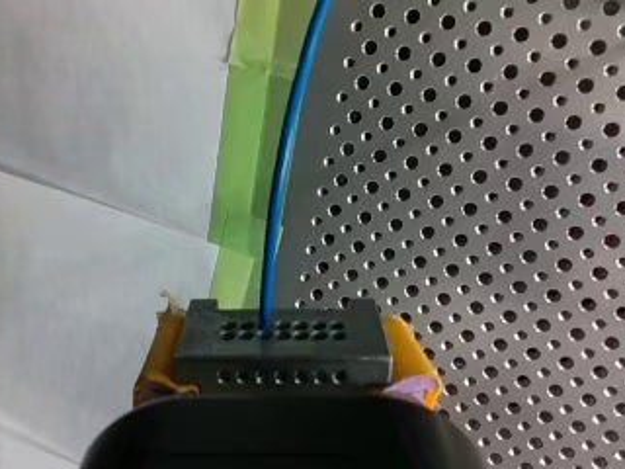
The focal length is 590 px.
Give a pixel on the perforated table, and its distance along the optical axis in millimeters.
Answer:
(524, 196), 357 millimeters

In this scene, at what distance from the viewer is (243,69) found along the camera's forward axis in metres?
0.37

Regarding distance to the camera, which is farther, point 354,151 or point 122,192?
point 122,192

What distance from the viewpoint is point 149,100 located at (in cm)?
39.4

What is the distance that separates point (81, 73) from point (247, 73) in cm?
12.2

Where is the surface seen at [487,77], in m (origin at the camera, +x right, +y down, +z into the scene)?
(0.099, -0.089, 0.345)

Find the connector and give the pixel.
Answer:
[284, 339]

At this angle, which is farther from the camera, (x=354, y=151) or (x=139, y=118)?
(x=139, y=118)

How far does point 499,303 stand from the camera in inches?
14.80

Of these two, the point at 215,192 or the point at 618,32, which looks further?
the point at 215,192

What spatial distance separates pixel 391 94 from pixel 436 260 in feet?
0.35

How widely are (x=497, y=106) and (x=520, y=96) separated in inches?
0.52

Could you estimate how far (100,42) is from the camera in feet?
1.29

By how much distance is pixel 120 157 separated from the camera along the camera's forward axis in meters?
0.41

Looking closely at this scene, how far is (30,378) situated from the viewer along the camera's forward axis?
0.50 m

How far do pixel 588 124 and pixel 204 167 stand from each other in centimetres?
23.4

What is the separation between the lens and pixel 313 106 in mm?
371

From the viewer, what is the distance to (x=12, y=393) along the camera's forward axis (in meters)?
0.51

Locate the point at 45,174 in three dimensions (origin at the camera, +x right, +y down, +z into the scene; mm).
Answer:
(-202, -45, 436)
